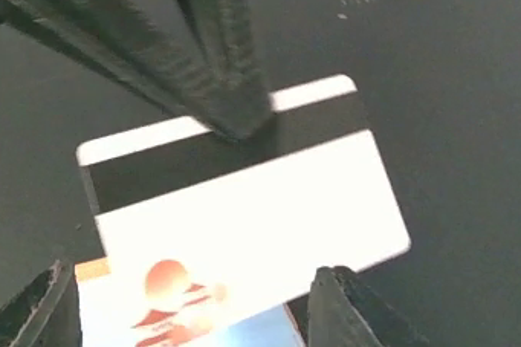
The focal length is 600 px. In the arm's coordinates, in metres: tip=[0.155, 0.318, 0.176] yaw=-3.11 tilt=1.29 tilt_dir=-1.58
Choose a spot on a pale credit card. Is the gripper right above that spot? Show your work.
Pale credit card: at (220, 228)
Going straight down, the gripper lands: below the picture
Offset right in the picture ~ 0.012 m
Offset up in the picture ~ 0.042 m
Picture right, in the arm's axes = (cos(yaw), sin(yaw)) = (cos(-3.11), sin(-3.11)) = (-1.000, -0.032)
Picture up, in the arm's axes = (-sin(yaw), cos(yaw)) = (0.032, -1.000)
Move = offset right * picture right + offset up * picture up = 0.012 * (-1.000, -0.032) + 0.042 * (0.032, -1.000) = (-0.011, -0.042) m
New position = tip + move = (0.155, 0.318) + (-0.011, -0.042) = (0.144, 0.276) m
Length of the move = sqrt((-0.011)**2 + (-0.042)**2) = 0.043 m
Lined up (within 0.02 m)? 0.043 >= 0.02, so no
